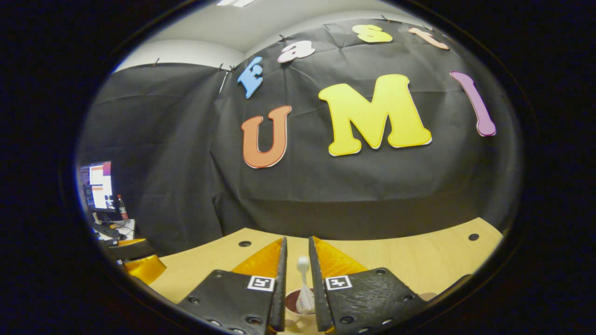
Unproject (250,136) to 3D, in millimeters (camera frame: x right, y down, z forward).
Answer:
(-254, -209, 722)

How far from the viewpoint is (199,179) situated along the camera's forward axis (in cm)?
74.0

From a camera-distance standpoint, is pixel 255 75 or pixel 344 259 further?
pixel 255 75

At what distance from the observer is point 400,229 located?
1.284ft

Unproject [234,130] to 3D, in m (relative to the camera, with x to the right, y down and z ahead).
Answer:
(-0.382, -0.274, 0.783)

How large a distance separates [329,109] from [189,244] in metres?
1.074

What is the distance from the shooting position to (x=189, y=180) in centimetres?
68.8

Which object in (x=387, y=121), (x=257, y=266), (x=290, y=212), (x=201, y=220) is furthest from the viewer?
(x=201, y=220)

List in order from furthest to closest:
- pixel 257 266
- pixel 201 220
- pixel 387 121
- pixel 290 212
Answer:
pixel 201 220 → pixel 290 212 → pixel 387 121 → pixel 257 266

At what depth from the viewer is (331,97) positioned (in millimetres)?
513

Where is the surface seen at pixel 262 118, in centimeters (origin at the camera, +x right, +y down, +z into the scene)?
(-18.6, -30.1, 68.9)

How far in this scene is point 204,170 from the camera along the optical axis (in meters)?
0.776

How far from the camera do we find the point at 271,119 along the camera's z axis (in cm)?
66.4

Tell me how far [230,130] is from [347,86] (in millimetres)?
677

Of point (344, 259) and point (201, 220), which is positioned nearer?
point (344, 259)

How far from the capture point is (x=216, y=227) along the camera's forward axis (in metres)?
0.766

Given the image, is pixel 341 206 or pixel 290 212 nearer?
pixel 341 206

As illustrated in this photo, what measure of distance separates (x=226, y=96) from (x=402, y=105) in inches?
40.71

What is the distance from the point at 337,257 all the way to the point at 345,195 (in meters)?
0.417

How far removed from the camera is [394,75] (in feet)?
1.209

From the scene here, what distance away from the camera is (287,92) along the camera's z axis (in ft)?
2.044

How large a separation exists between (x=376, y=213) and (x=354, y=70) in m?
0.636

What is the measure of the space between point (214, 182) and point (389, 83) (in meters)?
1.039
